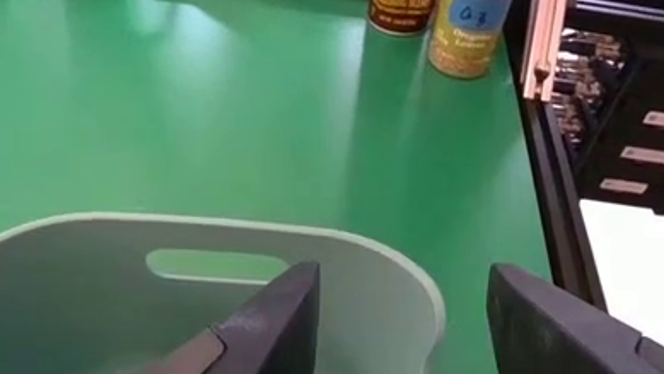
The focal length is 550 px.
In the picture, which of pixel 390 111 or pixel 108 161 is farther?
pixel 390 111

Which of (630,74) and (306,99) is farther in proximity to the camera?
(630,74)

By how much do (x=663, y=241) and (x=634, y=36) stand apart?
3.753ft

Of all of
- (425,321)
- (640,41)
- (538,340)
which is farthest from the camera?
(640,41)

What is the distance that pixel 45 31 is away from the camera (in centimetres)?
37.9

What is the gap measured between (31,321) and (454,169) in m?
0.227

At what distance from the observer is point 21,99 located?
0.328 m

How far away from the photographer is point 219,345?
0.072 m

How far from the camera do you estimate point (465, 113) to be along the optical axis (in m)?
0.358

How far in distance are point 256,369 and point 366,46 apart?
0.360 m

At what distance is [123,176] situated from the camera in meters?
0.293

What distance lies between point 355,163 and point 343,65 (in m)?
0.097

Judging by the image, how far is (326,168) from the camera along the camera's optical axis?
31.1 cm

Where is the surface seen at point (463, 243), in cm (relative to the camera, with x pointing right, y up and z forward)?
(6.8, -2.9, 28.2)

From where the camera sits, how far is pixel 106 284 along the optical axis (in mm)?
183

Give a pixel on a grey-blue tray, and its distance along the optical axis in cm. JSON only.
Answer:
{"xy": [372, 245], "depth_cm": 17.1}

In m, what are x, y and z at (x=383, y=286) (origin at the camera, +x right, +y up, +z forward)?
(0.016, -0.031, 0.175)

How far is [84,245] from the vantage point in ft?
0.564
